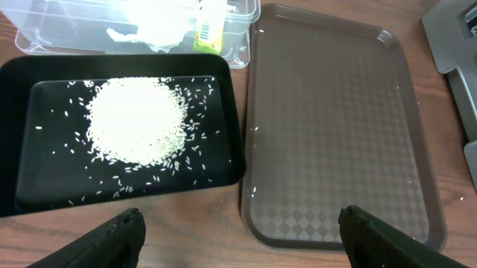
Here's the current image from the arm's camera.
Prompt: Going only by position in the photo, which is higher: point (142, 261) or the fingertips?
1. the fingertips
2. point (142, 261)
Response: 1.

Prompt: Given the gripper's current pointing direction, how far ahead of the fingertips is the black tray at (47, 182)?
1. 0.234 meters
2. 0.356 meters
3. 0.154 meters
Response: 3.

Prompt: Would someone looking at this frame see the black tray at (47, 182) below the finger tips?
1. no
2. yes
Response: 1.

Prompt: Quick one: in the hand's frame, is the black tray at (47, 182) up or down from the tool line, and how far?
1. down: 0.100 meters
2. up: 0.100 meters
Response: 1.

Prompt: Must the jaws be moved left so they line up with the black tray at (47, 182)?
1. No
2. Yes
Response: 2.

